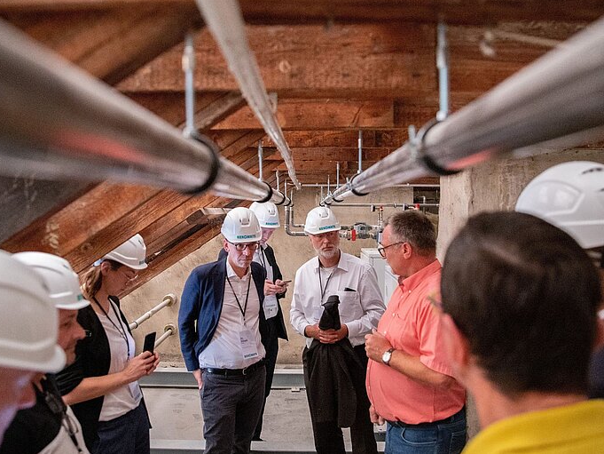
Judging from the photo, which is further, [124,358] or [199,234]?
[199,234]

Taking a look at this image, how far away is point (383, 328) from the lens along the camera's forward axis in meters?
2.38

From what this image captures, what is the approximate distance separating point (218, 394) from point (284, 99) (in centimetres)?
166

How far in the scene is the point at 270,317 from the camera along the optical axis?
13.3ft

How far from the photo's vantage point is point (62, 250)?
1995mm

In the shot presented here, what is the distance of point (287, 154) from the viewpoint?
208 cm

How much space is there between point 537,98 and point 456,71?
1.03 m

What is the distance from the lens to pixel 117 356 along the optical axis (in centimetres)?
212

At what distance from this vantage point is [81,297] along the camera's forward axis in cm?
158

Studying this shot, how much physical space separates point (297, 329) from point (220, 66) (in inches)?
86.0

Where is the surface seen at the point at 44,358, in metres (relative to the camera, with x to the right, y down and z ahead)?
(-0.50, 0.26, 1.03)

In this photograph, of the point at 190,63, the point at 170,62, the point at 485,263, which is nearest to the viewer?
the point at 485,263

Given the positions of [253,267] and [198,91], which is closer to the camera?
[198,91]

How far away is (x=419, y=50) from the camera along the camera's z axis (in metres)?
1.43

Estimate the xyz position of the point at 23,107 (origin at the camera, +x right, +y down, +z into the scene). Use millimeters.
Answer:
(-228, -97, 428)

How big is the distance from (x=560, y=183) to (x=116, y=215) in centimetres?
156

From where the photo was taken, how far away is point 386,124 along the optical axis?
7.42 feet

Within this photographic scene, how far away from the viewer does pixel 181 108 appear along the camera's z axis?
1.65m

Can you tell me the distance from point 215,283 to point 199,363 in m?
0.47

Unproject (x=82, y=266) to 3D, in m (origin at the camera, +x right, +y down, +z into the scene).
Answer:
(-0.91, 0.16, 2.19)

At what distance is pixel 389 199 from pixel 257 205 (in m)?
2.47

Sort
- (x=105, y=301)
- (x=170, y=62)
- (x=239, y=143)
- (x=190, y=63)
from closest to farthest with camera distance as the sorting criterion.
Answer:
1. (x=190, y=63)
2. (x=170, y=62)
3. (x=105, y=301)
4. (x=239, y=143)

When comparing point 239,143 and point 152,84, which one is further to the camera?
point 239,143
